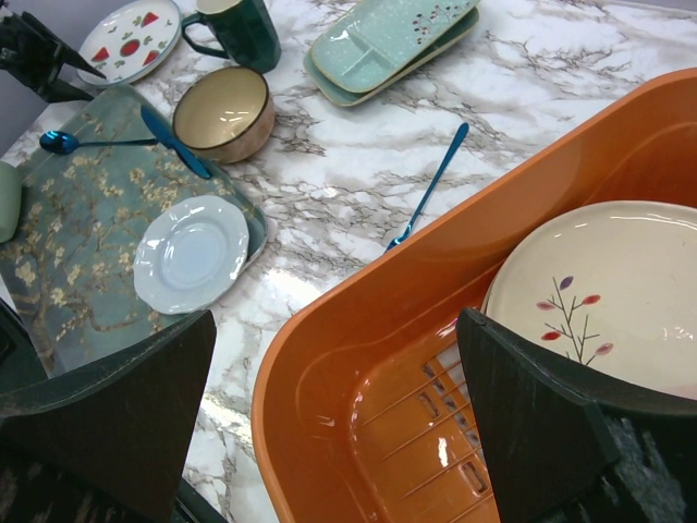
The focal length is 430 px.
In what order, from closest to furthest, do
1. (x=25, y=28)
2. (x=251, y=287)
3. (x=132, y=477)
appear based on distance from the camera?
1. (x=132, y=477)
2. (x=251, y=287)
3. (x=25, y=28)

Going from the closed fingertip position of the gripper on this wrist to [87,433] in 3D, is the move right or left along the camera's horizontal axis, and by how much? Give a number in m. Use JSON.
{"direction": "left", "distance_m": 0.043}

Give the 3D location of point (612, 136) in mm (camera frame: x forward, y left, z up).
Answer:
(282, -174, 85)

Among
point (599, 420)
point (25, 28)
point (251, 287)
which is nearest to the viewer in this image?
point (599, 420)

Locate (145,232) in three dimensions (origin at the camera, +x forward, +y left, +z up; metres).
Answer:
(0.546, 0.264, 0.040)

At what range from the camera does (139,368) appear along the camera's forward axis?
0.319 ft

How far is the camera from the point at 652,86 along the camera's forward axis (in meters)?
0.26

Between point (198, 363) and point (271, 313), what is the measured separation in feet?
1.08

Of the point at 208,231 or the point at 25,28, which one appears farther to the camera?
the point at 25,28

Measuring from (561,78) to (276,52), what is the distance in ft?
1.24

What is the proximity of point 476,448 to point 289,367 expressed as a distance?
175 mm

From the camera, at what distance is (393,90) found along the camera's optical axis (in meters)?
0.54

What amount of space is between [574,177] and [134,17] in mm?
827

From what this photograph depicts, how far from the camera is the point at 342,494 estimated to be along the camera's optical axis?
292 millimetres

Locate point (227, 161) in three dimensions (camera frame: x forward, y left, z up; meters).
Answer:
(0.531, 0.155, 0.127)

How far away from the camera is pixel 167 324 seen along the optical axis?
1.587 ft

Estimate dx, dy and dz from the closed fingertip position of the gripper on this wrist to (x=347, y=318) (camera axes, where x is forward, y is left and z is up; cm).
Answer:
(14.2, -0.4, -1.8)

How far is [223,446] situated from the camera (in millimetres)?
416

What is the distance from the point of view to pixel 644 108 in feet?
0.89

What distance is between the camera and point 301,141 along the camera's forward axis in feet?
1.80

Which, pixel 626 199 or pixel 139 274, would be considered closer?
pixel 626 199

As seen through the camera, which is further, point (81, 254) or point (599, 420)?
point (81, 254)

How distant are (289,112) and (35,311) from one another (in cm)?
42.0

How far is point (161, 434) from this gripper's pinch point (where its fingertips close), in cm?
6.4

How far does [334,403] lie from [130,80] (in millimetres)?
645

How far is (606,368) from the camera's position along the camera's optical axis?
0.948 feet

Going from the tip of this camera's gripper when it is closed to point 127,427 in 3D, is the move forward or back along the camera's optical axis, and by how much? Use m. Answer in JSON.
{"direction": "back", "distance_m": 0.057}
